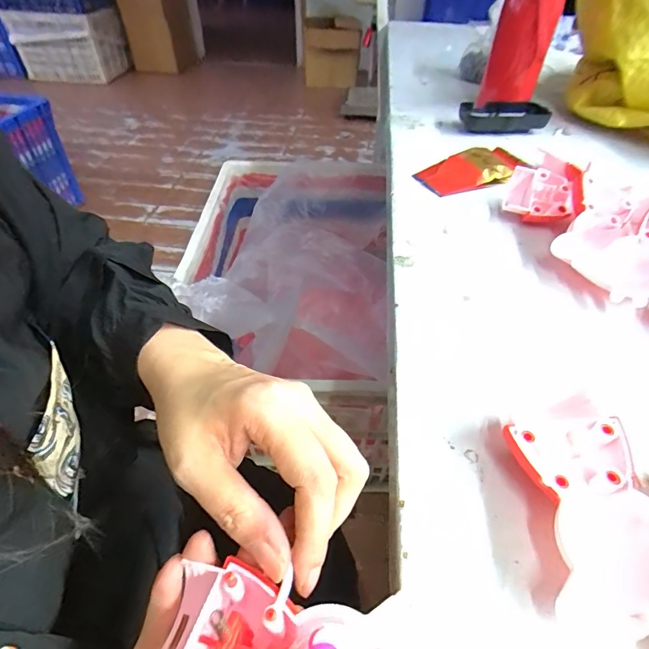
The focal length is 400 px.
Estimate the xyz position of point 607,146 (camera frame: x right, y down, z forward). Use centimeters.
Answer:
(36.7, -23.1, 52.4)

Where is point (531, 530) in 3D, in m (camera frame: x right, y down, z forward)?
(0.096, 0.095, 0.187)

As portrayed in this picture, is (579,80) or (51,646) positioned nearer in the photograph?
(51,646)

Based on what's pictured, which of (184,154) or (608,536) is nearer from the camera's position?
(608,536)

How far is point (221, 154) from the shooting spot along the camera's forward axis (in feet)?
7.73

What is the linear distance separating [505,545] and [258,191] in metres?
1.24

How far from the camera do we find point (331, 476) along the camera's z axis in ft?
0.56

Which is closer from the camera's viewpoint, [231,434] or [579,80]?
[231,434]

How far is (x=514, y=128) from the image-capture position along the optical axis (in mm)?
529

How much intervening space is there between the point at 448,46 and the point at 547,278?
903 mm

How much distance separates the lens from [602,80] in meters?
0.54

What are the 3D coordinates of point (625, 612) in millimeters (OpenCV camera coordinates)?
(117, 112, 157)

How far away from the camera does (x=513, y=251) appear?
13.44 inches

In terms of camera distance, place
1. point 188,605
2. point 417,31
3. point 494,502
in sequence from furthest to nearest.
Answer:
point 417,31, point 494,502, point 188,605

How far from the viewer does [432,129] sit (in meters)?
0.55

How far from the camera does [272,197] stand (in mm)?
1089

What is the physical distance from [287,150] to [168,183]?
32.56 inches

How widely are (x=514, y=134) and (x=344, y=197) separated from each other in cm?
76.6

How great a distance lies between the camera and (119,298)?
0.883 feet

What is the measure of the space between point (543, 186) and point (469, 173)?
0.08m

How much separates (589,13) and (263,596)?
2.426 ft

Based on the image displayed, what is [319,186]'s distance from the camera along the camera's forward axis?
125.4 cm

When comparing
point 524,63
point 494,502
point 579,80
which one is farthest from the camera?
point 579,80
